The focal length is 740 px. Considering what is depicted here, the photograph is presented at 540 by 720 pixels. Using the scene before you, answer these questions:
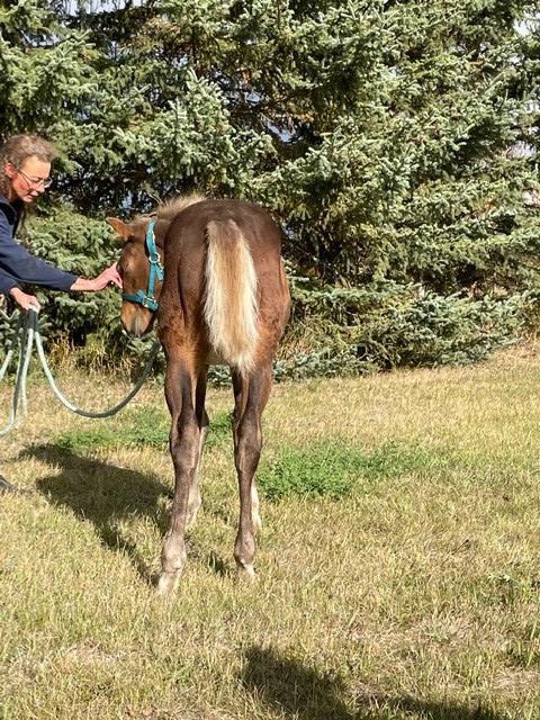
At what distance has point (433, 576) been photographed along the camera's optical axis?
13.4 feet

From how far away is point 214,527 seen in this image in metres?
4.98

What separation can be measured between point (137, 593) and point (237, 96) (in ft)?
33.2

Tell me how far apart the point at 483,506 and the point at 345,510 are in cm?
100

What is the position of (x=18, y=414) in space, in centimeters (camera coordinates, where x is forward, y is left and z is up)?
(887, 302, -66)

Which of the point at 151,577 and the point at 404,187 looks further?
the point at 404,187

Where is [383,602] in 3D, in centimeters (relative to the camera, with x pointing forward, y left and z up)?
(374, -57, -123)

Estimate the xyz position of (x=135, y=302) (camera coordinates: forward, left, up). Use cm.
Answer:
(482, 88, 38)

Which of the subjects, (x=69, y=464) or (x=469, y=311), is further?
(x=469, y=311)

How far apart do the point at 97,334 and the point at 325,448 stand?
17.7 ft

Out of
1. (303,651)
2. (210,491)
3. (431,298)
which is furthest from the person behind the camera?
(431,298)

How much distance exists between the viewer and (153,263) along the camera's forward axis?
465 cm

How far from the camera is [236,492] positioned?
5.81 m

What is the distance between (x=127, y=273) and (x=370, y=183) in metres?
6.40

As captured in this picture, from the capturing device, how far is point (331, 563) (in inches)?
169

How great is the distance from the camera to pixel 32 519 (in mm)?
5039

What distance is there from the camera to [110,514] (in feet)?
17.3

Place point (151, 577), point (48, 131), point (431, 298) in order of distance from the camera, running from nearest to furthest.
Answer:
1. point (151, 577)
2. point (48, 131)
3. point (431, 298)

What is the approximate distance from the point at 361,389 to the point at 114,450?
462 cm

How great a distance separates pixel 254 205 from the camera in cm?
466

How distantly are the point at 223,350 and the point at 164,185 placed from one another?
830 cm

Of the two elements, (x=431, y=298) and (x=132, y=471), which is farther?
(x=431, y=298)

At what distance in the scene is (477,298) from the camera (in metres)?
15.4
